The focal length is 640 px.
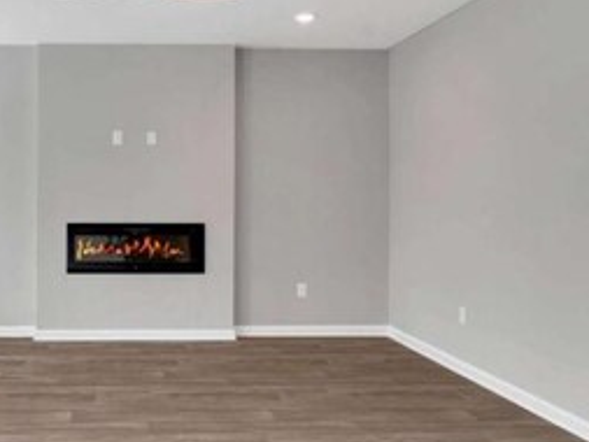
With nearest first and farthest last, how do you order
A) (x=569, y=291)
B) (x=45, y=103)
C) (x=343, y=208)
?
1. (x=569, y=291)
2. (x=45, y=103)
3. (x=343, y=208)

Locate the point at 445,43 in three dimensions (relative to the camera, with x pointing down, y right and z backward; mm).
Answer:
(-1386, 1084, -5260)

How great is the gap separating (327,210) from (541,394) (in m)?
2.50

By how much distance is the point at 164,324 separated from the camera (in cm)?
562

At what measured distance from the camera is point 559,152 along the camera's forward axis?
4054 mm

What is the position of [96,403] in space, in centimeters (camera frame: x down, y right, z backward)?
(113, -124, -381)

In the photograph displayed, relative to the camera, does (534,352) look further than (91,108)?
No

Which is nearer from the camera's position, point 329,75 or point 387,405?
point 387,405

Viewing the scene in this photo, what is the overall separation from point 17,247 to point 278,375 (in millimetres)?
2602

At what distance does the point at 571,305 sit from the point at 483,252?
920 millimetres

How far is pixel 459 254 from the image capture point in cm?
515

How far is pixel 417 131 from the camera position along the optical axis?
18.9ft

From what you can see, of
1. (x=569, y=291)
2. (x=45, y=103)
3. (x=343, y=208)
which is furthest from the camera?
(x=343, y=208)

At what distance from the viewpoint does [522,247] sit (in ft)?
14.5

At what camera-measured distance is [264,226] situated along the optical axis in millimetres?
6031

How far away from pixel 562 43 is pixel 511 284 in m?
1.52

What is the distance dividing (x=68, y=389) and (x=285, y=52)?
363 cm

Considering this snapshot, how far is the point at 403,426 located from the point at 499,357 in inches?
43.7

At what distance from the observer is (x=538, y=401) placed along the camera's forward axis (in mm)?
4243

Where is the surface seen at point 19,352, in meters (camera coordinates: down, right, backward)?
(1.09, -2.27, -4.90)

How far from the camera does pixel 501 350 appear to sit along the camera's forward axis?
464cm

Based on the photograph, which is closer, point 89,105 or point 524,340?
point 524,340

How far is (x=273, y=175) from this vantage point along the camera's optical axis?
6032mm
